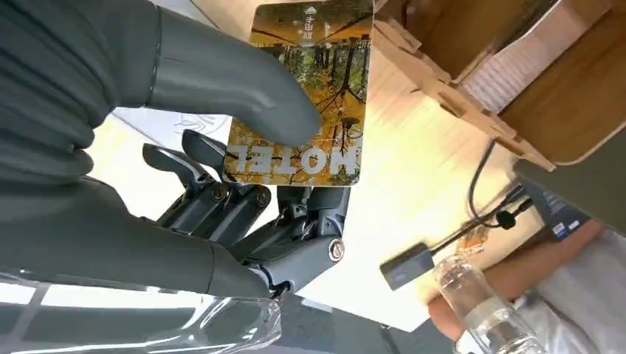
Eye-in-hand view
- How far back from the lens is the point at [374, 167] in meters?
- Approx. 0.326 meters.
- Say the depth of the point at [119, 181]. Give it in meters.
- Approx. 0.249 meters.
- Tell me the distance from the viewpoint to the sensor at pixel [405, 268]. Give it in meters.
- Approx. 0.426 meters.
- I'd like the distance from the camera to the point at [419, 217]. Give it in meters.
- Approx. 0.397 meters.
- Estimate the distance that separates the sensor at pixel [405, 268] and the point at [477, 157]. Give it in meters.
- Approx. 0.169 meters.
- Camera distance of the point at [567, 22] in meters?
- Approx. 0.204 meters.
